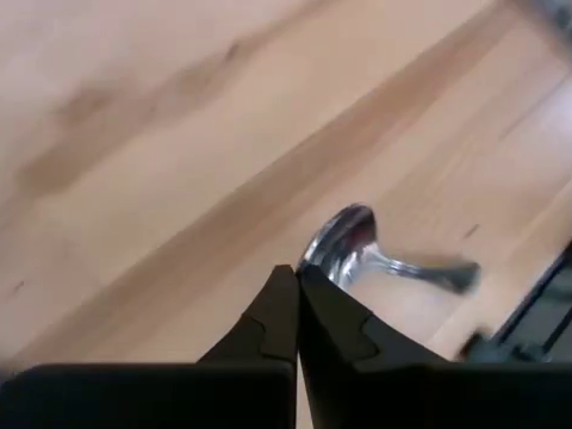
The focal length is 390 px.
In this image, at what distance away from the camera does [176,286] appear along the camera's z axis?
14.2cm

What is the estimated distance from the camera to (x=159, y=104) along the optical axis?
5.15 inches

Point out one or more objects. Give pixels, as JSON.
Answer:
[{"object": "spoon", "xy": [344, 236]}]

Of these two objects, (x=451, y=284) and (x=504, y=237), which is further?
(x=504, y=237)

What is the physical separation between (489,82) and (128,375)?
0.250m

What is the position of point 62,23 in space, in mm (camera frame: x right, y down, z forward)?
(-68, -59, 112)

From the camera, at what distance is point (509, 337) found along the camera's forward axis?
27.3 centimetres

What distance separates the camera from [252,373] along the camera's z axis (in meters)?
0.034

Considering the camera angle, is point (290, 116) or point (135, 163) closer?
point (135, 163)

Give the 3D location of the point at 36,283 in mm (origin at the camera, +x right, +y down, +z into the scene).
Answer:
(-80, 22, 116)

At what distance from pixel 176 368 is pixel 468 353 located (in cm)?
24.9

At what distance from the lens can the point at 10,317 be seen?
4.45 inches

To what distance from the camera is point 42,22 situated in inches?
4.31

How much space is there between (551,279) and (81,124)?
32.0cm

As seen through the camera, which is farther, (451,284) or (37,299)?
(451,284)

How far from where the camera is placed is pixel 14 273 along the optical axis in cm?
11.2

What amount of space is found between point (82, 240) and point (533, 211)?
275mm

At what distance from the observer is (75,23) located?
11.4cm
